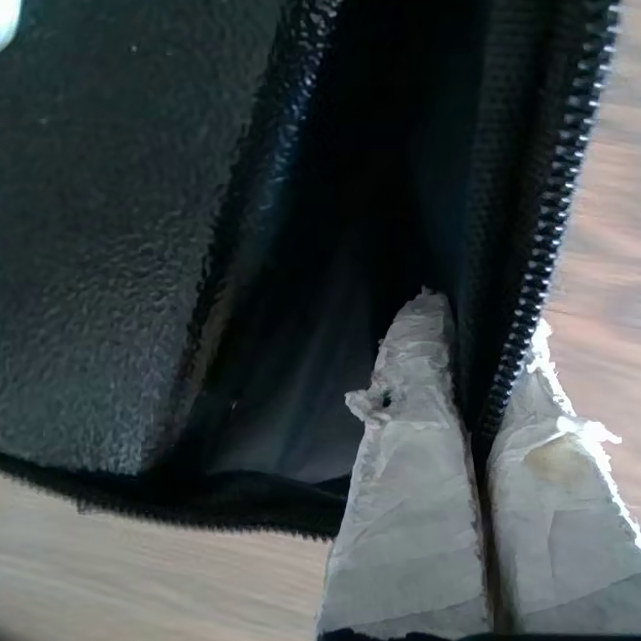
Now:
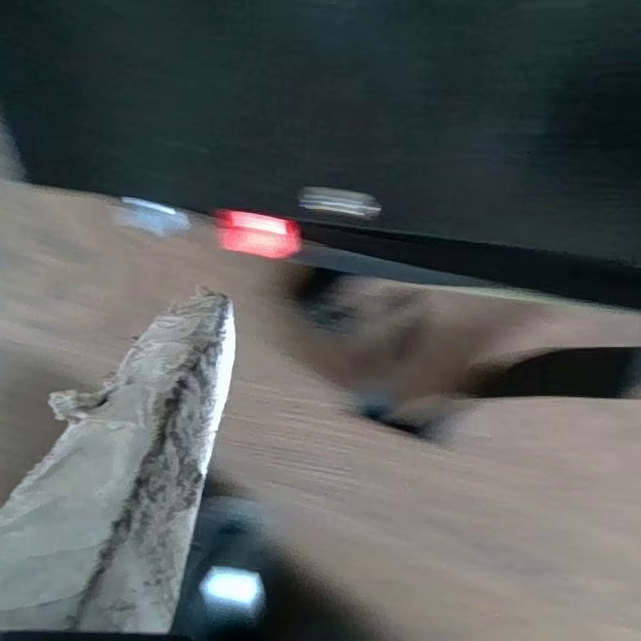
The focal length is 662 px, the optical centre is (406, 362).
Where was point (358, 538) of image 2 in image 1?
[72, 593]
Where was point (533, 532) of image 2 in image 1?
[284, 564]
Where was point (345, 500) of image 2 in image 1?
[45, 552]
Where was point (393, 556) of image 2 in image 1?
[121, 608]
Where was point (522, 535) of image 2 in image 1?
[272, 568]
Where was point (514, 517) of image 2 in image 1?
[259, 550]
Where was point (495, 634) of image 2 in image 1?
out of view
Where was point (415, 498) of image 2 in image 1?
[135, 541]
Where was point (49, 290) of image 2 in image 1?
out of view
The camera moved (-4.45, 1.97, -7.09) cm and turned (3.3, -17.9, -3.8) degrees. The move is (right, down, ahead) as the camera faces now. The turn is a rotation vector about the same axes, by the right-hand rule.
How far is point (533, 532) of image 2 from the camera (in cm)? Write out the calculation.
Same point in image 1: (284, 564)
Lens distortion: small
Without the rotation = (284, 564) rotated by (-3.3, 17.9, 3.8) degrees = (478, 602)
Parallax in y = 602 - 532 = 70 px
Pixels from centre = 602 - 362 = 240 px
Depth = (focal length * move down - pixels from centre * move ahead) / parallax = (662 * 1.97 - 240 * (-7.09)) / 70 = (1304.14 - (-1701.6)) / 70 = 3005.74 / 70 = 42.9 cm
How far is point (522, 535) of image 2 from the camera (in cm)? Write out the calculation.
Same point in image 1: (272, 568)
Lens distortion: small
Without the rotation = (272, 568) rotated by (-3.3, 17.9, 3.8) degrees = (466, 604)
Parallax in y = 604 - 535 = 69 px
Pixels from centre = 604 - 362 = 242 px
Depth = (focal length * move down - pixels from centre * move ahead) / parallax = (662 * 1.97 - 242 * (-7.09)) / 69 = (1304.14 - (-1715.78)) / 69 = 3019.92 / 69 = 43.8 cm
